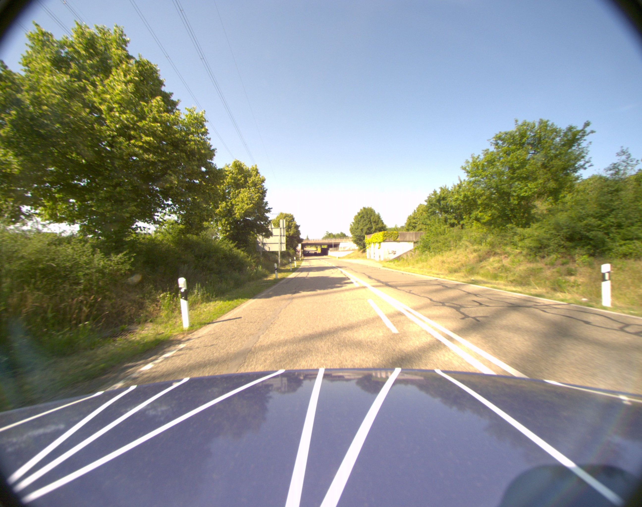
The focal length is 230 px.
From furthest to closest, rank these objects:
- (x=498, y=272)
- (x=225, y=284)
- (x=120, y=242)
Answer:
(x=498, y=272) → (x=225, y=284) → (x=120, y=242)

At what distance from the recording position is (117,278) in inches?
269

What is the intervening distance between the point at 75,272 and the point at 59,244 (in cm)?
185

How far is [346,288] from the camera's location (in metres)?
10.3

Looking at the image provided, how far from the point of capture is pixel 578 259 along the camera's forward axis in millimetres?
9362

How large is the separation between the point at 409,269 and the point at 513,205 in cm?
855

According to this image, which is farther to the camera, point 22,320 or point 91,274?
point 91,274

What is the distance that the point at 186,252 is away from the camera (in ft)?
37.8

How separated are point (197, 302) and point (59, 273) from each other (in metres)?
3.45

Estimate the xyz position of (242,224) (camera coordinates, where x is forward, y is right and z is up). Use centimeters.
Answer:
(1831, -650, 255)

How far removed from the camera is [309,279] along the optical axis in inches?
558

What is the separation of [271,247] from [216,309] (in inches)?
744

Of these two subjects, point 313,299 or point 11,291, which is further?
point 313,299

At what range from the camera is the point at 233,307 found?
23.7 feet

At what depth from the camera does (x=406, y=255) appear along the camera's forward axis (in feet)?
105

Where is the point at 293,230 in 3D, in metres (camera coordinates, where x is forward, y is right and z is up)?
(51.54, -6.46, 5.83)

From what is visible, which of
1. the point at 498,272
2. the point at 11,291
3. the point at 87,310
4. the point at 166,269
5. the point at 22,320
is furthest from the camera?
the point at 498,272

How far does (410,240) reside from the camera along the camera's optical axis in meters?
33.4

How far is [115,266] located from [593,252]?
57.9 feet

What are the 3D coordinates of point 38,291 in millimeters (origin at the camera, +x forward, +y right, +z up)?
(5609, -7053, -893)

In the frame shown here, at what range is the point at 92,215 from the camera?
7151 mm

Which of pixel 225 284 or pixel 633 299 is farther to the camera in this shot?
pixel 225 284

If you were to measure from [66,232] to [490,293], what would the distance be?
48.0ft
